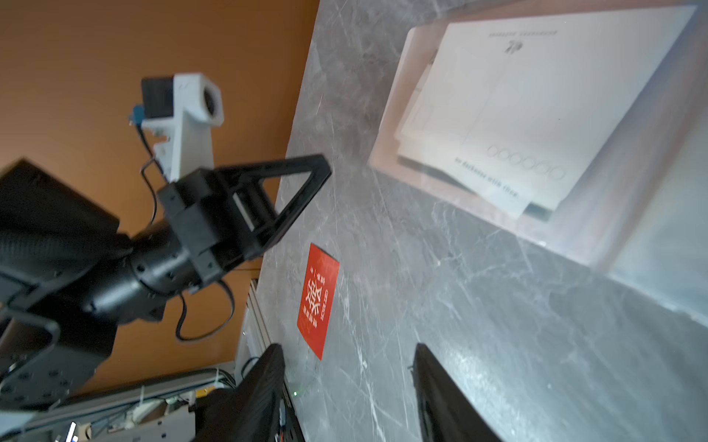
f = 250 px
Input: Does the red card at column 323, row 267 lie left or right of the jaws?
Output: Left.
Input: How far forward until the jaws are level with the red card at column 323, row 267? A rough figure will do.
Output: 24 centimeters.
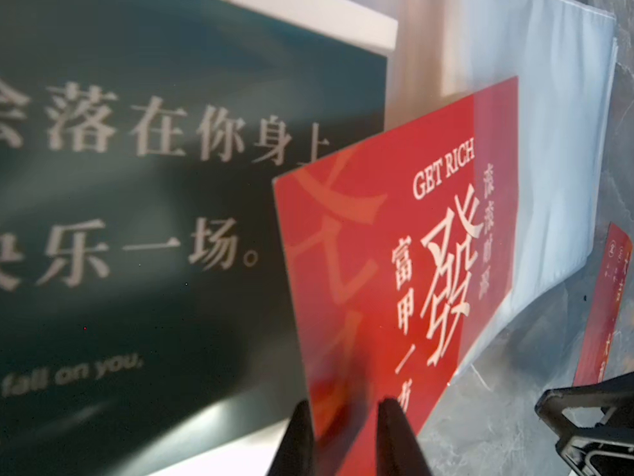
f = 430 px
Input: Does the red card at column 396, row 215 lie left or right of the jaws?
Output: Right.
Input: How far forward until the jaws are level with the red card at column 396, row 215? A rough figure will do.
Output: 4 centimeters.
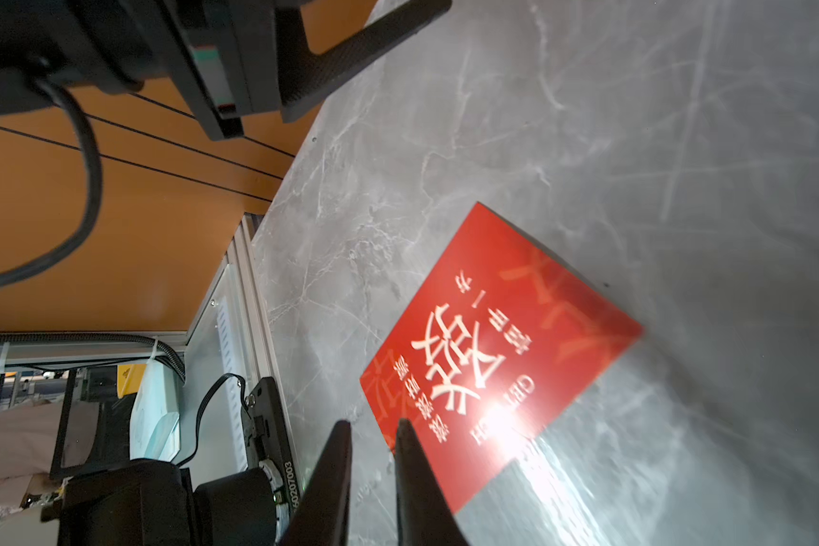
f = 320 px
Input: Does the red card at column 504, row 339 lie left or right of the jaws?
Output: Right.
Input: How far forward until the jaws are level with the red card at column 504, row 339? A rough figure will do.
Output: 6 centimeters.
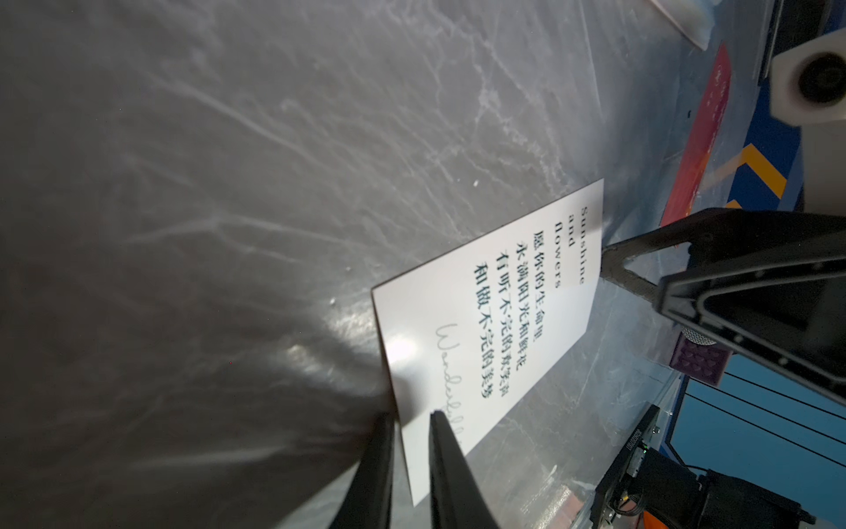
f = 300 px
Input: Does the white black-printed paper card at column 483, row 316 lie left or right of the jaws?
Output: Right.
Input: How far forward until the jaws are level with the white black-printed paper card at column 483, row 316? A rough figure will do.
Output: 3 centimeters.
